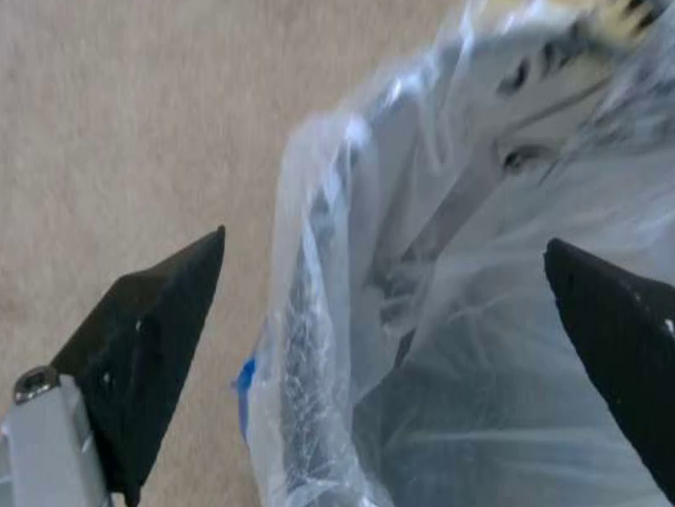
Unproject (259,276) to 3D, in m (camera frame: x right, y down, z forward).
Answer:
(-0.082, 0.018, 0.432)

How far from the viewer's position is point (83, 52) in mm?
470

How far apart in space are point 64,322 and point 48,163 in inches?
5.21

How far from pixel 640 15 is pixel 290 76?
36.1 centimetres

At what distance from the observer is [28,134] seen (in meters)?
0.450

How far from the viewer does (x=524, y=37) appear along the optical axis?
188mm

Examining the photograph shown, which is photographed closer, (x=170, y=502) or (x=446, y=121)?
(x=446, y=121)

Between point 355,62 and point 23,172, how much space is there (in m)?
0.373

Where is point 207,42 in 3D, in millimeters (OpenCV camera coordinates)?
(-151, -185, 477)

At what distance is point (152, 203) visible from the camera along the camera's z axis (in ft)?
1.449

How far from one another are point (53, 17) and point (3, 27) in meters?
0.053

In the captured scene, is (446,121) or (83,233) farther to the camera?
(83,233)

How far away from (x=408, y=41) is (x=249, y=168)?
0.224m

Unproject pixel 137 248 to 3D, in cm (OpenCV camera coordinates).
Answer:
(-20.9, -0.4, 43.3)

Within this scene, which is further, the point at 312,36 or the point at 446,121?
the point at 312,36

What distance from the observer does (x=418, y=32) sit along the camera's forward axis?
49.0 centimetres

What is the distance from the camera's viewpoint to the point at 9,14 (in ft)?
1.554

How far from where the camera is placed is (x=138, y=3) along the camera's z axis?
0.483 meters

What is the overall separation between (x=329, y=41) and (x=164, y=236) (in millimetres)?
252

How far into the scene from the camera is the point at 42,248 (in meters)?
0.429

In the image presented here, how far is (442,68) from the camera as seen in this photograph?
0.637 ft

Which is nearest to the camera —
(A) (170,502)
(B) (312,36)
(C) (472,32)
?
(C) (472,32)

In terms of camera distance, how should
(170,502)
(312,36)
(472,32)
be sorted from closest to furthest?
(472,32)
(170,502)
(312,36)
